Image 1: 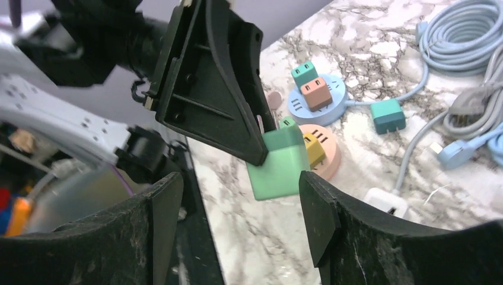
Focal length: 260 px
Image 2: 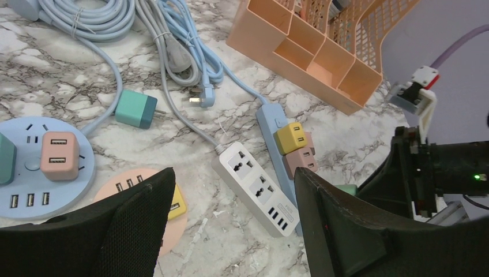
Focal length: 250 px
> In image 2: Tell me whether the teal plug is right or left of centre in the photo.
left
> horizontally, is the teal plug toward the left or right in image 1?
right
